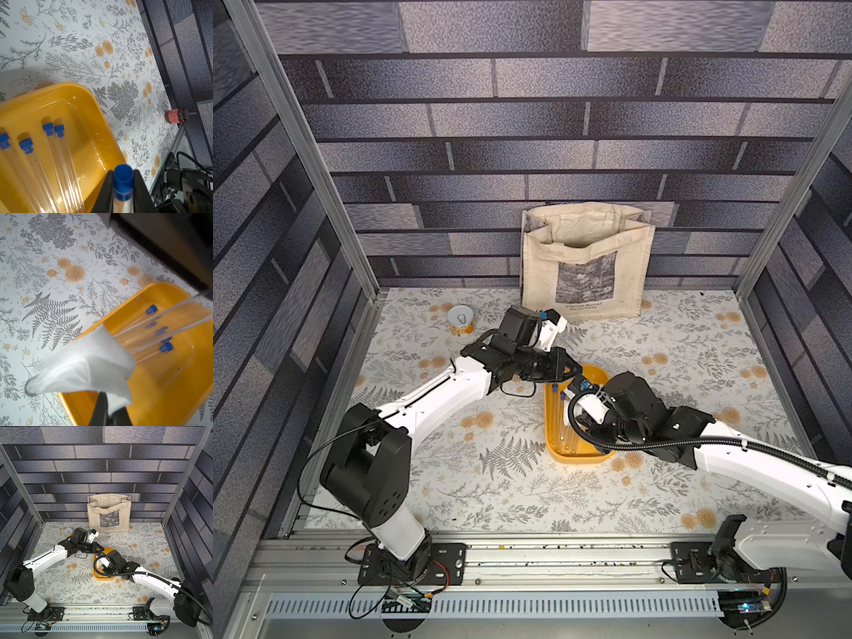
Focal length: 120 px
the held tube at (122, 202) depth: 8.1 cm
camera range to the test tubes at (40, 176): 21.4 cm
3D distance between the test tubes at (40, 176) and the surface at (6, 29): 23.4 cm
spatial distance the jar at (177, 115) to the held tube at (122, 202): 48.1 cm
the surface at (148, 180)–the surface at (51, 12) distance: 49.4 cm
